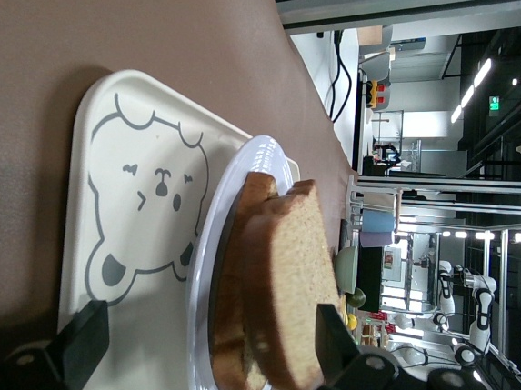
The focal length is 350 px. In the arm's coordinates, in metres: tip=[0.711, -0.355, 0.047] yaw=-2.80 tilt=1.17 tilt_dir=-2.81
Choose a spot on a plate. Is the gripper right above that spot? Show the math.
Plate: pixel (262, 154)
Where the gripper would land: (128, 306)
Offset right in the picture ≈ 0.109 m
Offset up in the picture ≈ 0.078 m
Picture right, in the arm's axes = (cos(yaw), sin(yaw)) = (cos(-2.80), sin(-2.80)) = (-0.942, -0.335)
Picture up, in the arm's axes = (-sin(yaw), cos(yaw)) = (0.335, -0.942)
Move = offset right × picture right + offset up × picture up = 0.109 × (-0.942, -0.335) + 0.078 × (0.335, -0.942) = (-0.077, -0.110) m
Target = tip + move = (0.711, -0.355) + (-0.077, -0.110) = (0.634, -0.465) m
Distance to move = √((-0.077)² + (-0.110)²) = 0.134 m
Lined up (within 0.02 m)? 0.134 ≥ 0.02, so no
